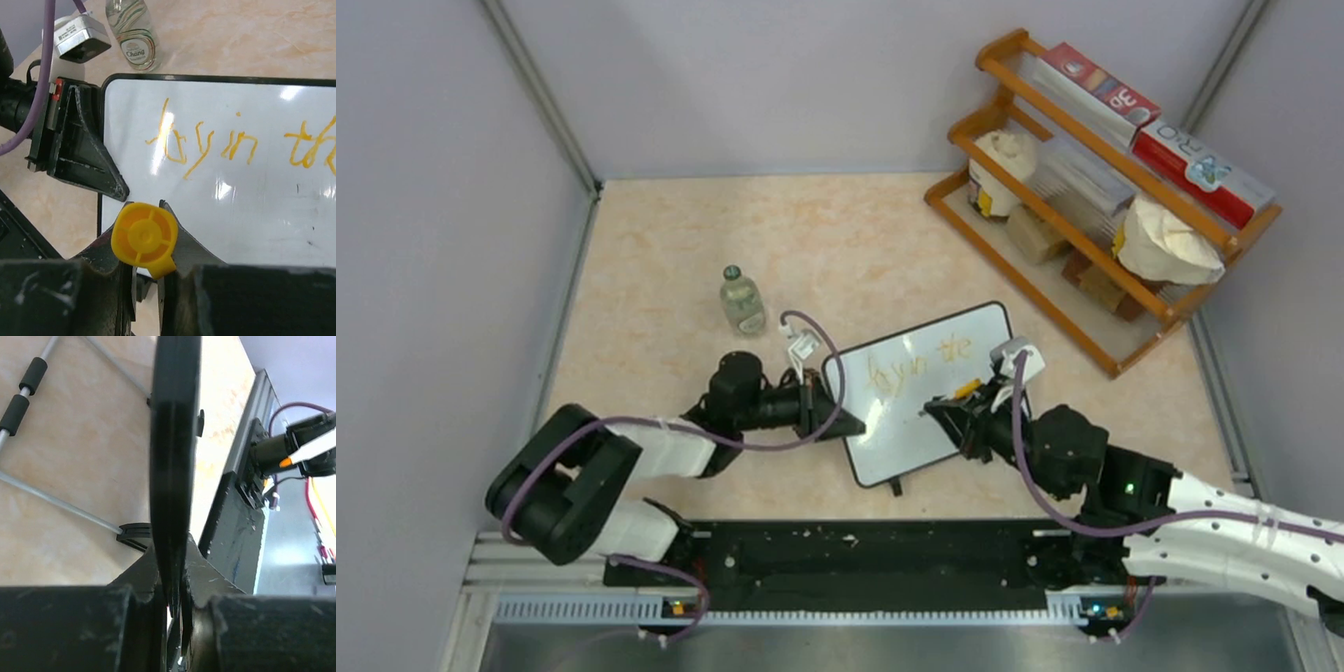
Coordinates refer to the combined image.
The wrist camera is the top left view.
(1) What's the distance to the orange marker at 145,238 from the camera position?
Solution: Close to 0.079 m.
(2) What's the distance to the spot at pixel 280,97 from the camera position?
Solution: Close to 0.213 m.
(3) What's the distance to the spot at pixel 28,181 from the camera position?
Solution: Close to 0.452 m.
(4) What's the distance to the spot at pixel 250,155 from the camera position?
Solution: Close to 0.228 m.
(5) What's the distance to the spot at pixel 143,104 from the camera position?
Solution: Close to 0.259 m.
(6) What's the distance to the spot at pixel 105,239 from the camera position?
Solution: Close to 0.097 m.
